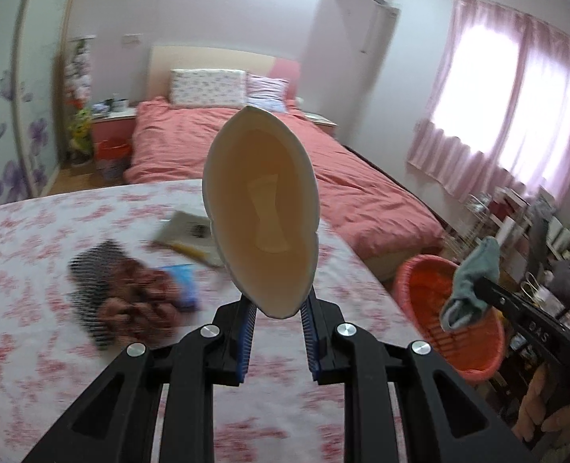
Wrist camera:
A straight line from the sock at (470, 282) to the squashed paper cup at (261, 215) would be 20.8 centimetres long.
Pixel (431, 210) is at a depth of 237.2 centimetres.
The depth of the squashed paper cup at (261, 215) is 9.7 centimetres.
